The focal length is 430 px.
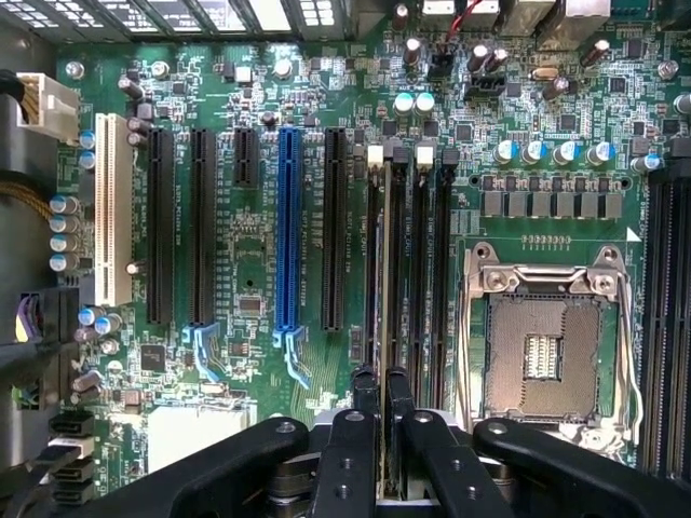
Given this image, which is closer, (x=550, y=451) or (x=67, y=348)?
(x=550, y=451)

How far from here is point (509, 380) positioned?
0.192 m

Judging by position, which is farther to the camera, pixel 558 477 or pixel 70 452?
pixel 70 452

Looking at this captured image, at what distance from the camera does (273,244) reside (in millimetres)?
200

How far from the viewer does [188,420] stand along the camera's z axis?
0.650ft

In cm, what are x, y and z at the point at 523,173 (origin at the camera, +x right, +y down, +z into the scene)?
(8.0, -4.1, 19.1)

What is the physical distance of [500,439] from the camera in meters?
0.100

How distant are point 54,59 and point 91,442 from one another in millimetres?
187

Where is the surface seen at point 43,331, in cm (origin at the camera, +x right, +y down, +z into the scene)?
(-13.1, 3.0, 18.3)

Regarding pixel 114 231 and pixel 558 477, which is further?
pixel 114 231

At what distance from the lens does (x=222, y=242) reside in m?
0.201

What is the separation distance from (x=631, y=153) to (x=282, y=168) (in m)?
0.155

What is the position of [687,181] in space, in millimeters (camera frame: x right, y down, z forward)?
(146, -35, 179)

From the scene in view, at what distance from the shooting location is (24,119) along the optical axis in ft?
0.580

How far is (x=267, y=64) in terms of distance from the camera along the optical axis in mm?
196

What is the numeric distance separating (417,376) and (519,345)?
4.8cm

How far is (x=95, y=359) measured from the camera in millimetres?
207

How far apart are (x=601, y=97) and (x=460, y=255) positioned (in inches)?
3.71

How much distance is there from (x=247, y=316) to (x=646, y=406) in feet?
0.607

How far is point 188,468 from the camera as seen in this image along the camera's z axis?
0.276 feet

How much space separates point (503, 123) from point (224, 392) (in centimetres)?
18.1
